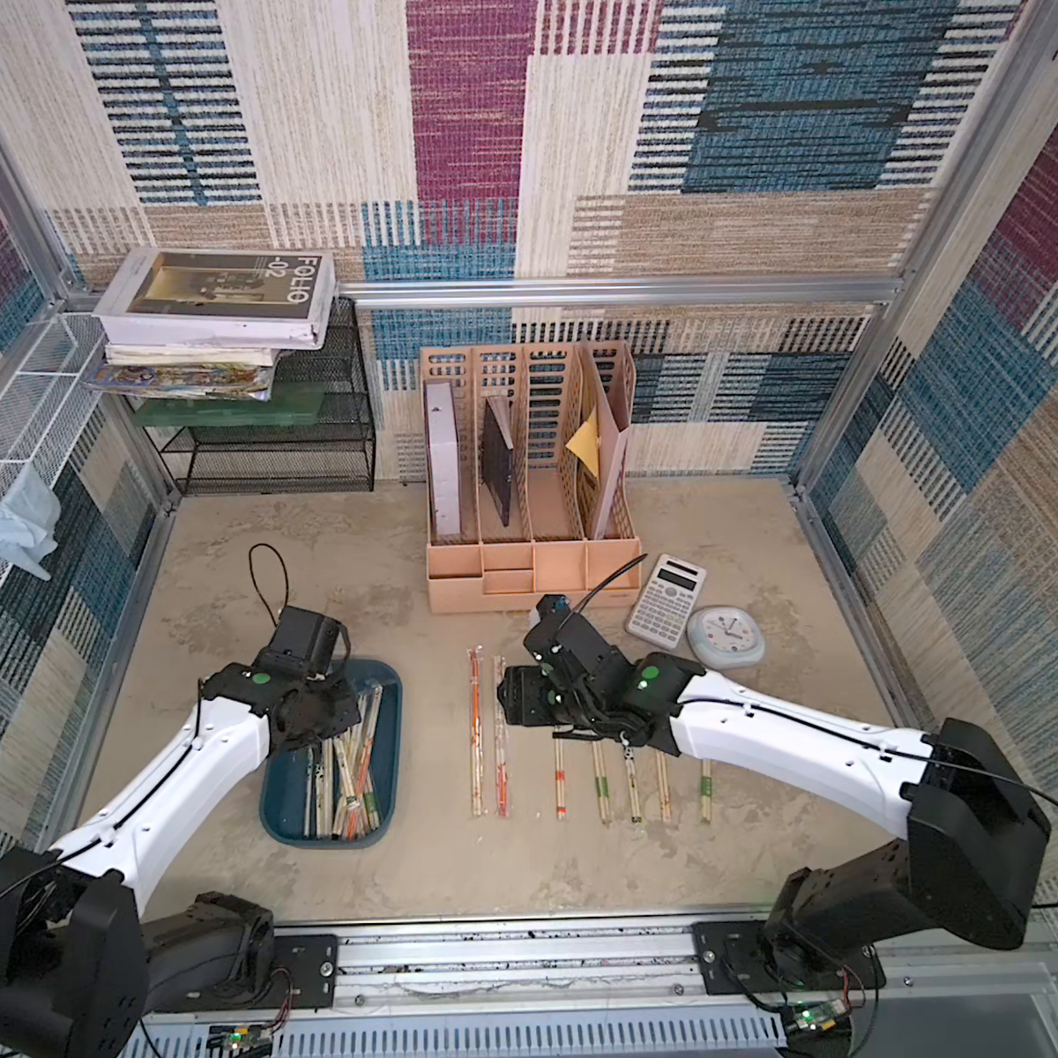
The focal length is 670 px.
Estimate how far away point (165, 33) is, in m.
0.726
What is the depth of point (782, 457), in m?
1.250
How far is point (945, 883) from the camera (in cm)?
43.9
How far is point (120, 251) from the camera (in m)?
0.916
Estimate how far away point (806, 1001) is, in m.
0.739
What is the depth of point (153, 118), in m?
0.792
